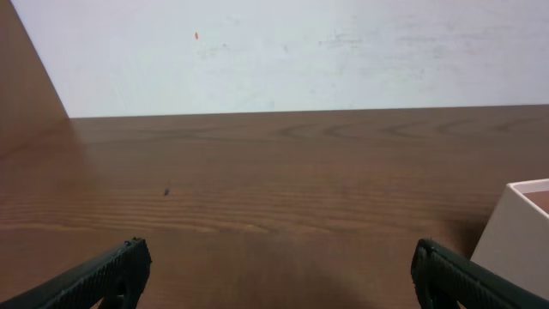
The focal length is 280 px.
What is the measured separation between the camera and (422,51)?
20.95 inches

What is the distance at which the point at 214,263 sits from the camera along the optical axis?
0.291 m

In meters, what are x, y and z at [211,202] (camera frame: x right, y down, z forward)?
(-0.087, 0.064, 0.372)

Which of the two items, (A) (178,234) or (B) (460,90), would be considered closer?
(A) (178,234)

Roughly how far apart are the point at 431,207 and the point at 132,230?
0.369 meters

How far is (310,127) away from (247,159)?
6.10 inches

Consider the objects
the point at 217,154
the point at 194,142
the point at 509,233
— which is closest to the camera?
the point at 509,233

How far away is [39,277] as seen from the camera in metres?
0.287

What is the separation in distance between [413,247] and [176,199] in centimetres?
30.0

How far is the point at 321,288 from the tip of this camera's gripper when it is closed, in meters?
0.194

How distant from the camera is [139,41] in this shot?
55.3 centimetres

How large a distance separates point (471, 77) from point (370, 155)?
0.303 meters

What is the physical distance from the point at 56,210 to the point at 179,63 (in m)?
0.344

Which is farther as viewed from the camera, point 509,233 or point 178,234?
point 178,234

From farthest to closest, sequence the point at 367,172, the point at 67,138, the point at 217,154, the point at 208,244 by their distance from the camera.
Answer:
the point at 67,138 > the point at 217,154 > the point at 367,172 > the point at 208,244

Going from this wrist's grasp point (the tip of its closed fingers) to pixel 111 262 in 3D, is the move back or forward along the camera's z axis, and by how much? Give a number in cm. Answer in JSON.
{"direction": "back", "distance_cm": 1.8}

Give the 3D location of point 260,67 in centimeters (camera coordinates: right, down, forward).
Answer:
(-3.3, -17.8, 56.7)

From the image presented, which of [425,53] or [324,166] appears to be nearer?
[324,166]

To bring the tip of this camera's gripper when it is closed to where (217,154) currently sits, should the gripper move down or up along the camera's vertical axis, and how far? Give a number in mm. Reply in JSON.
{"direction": "up", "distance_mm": 35}

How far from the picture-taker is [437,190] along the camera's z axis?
37.0 centimetres

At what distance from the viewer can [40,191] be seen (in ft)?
1.360

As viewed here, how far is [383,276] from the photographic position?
0.268 m

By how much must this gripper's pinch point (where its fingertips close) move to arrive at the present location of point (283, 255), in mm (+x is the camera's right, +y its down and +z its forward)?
(8, 73, 200)

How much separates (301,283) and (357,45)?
447mm

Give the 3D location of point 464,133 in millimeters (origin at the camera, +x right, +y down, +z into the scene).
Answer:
(335, -38, 493)

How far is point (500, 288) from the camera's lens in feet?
0.198

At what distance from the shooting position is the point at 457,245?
11.56 inches
